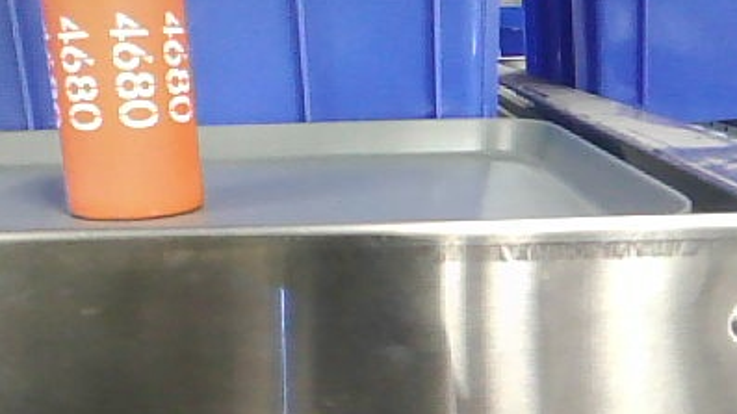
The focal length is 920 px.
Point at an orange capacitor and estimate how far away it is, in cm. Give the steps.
Pixel: (117, 41)
Endpoints: (54, 96), (193, 81)
Size in the image = sqrt((193 - 54)^2 + (96 - 81)^2) = 140 px
Actual size: about 4.5 cm
Depth = focal length * actual size / size in the image = 920 * 4.5 / 140 = 29.6 cm
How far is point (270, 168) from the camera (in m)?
0.426
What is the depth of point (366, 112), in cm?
47.5
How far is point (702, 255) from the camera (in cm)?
21.2
